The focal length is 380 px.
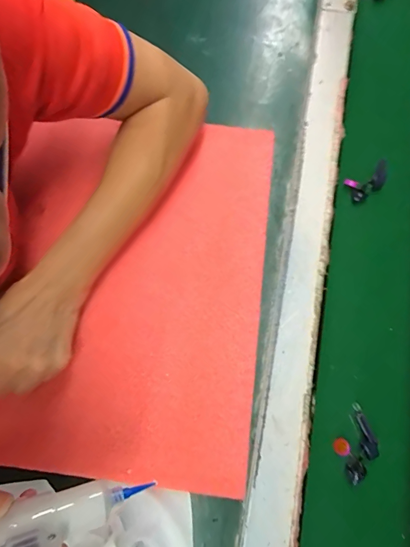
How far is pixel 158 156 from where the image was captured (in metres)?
0.330

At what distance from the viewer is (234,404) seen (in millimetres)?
306

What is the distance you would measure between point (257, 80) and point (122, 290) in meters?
0.288

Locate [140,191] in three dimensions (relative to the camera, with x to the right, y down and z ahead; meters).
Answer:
(-0.056, -0.071, 0.331)

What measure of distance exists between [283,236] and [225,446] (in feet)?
0.642

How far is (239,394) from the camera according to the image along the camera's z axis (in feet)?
1.012

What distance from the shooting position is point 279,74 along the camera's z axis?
43.6 cm

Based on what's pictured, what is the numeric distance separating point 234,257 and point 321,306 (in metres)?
0.090

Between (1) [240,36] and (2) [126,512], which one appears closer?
(2) [126,512]

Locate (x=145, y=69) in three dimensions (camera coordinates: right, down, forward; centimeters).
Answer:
(-4.7, -16.4, 30.7)

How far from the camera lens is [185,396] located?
0.309 m

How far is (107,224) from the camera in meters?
0.322

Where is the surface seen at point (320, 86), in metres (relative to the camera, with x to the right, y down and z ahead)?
(0.128, -0.208, 0.425)

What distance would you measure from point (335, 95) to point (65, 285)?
0.350m

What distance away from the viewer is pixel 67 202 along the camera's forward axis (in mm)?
378

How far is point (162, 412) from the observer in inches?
12.03

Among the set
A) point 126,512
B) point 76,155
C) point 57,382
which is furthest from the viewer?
point 76,155

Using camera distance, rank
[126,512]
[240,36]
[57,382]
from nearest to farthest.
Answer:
[126,512]
[57,382]
[240,36]

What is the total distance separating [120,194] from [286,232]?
0.160 metres

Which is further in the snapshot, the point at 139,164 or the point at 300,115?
the point at 300,115

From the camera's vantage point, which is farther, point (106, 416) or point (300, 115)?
point (300, 115)

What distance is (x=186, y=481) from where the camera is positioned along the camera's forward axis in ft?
0.940

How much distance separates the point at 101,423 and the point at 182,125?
0.849ft
